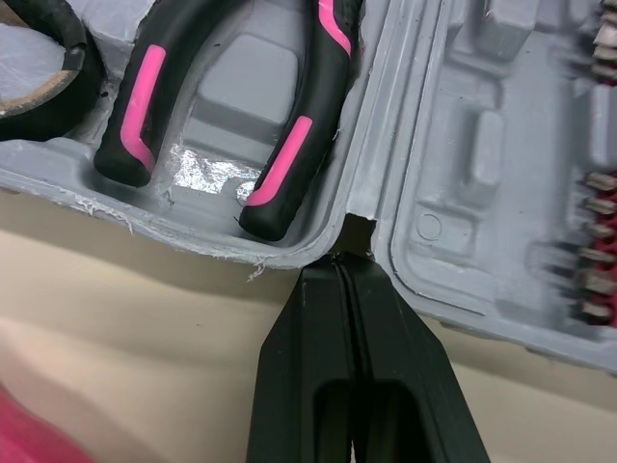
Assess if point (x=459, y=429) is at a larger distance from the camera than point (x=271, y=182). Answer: No.
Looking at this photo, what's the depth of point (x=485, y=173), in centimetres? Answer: About 10.2 centimeters.
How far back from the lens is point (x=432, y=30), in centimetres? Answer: About 10.6 centimeters.
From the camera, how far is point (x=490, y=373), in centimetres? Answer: About 10.3 centimeters.
